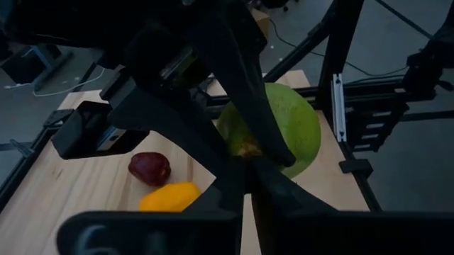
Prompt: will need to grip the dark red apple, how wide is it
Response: 0.081m

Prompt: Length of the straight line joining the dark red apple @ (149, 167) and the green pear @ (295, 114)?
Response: 0.380m

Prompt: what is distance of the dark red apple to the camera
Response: 0.446m

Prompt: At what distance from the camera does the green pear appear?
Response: 0.128m

